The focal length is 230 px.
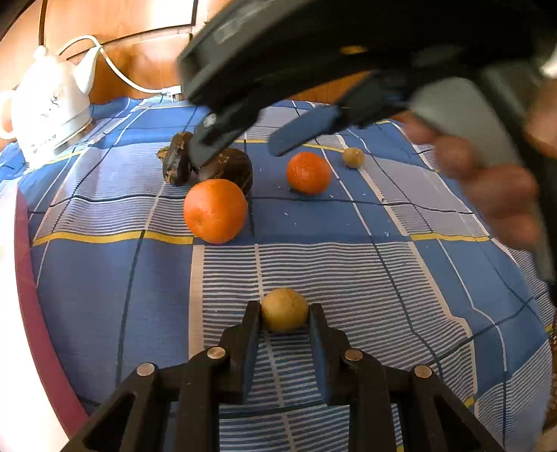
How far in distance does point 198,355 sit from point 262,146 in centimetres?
23.4

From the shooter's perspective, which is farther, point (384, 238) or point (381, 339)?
point (384, 238)

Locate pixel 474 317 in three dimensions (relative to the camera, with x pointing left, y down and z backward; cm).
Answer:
(-15.8, 6.9, -12.6)

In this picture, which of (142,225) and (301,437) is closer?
(301,437)

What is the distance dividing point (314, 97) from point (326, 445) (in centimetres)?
55.2

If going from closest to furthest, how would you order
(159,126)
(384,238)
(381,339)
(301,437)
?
(301,437), (381,339), (384,238), (159,126)

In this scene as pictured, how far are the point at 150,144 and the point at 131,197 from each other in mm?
103

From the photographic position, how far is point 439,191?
0.272 meters

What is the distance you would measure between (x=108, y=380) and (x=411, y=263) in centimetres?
21.7

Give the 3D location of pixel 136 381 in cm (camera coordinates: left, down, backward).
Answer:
(4.6, 4.8, -5.1)

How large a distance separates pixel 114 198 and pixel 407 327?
0.246 metres

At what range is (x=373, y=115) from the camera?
0.120 m

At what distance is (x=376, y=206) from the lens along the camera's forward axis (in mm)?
212

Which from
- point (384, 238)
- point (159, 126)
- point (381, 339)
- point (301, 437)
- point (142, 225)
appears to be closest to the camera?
point (301, 437)

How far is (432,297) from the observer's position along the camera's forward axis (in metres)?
0.140

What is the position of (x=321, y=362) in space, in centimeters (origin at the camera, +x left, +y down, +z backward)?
(-1.5, 4.7, -7.0)

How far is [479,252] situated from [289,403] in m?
0.257

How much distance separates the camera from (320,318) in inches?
3.83

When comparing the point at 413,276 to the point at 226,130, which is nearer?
the point at 226,130

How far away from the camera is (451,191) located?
286 millimetres

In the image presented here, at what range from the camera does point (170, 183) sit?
0.619ft

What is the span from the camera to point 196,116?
1.017ft

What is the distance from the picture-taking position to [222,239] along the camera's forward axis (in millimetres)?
138
